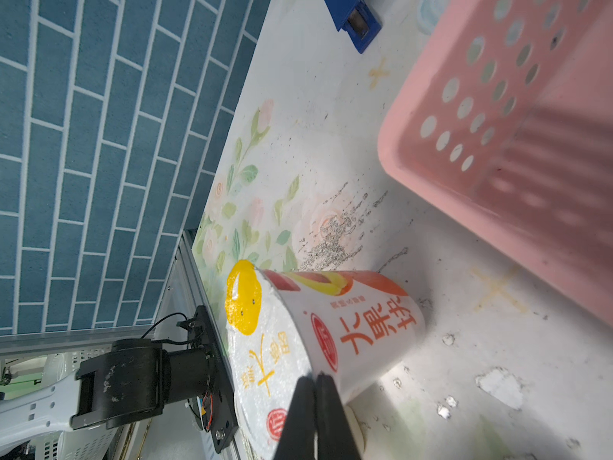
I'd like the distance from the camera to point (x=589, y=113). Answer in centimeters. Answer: 12 cm
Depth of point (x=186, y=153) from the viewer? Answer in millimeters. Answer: 511 mm
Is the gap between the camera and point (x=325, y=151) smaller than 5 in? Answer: Nope
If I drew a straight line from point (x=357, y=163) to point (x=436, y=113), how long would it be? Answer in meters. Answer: 0.12 m
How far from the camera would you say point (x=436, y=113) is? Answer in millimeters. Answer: 109 mm
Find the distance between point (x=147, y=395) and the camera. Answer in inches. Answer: 12 in
